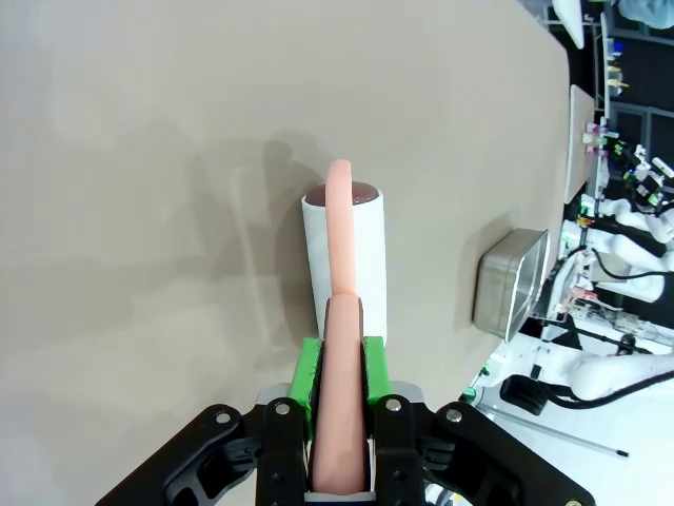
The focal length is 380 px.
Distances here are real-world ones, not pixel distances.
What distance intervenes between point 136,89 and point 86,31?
3.6 cm

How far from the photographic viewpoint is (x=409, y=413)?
0.10 m

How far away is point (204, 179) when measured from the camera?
0.17 meters

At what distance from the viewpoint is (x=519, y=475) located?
7.6 cm

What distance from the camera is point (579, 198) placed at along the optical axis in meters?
2.18

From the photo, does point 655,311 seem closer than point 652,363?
No

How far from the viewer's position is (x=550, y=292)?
1.85 meters

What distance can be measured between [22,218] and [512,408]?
11.559ft

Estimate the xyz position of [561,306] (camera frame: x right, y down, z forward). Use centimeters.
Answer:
(136.7, 28.6, 202.9)

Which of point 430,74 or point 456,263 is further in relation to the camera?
point 456,263

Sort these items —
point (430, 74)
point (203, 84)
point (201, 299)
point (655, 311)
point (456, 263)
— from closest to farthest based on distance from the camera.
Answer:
point (203, 84), point (201, 299), point (430, 74), point (456, 263), point (655, 311)

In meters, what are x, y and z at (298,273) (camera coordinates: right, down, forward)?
(-0.023, 0.009, 0.236)

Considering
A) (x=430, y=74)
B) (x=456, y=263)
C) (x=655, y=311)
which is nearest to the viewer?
(x=430, y=74)

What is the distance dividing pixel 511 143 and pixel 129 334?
0.51 metres

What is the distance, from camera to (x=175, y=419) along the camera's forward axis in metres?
0.19

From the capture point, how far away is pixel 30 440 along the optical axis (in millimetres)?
124

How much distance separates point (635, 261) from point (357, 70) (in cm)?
195.8

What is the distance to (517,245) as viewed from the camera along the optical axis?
1.564 feet

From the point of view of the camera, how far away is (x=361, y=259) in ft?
0.63

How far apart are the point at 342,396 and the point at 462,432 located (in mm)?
41

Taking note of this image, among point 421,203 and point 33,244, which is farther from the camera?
point 421,203

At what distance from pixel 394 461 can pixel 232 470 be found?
51mm

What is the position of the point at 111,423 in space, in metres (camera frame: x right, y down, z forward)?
(-0.113, 0.083, 0.158)
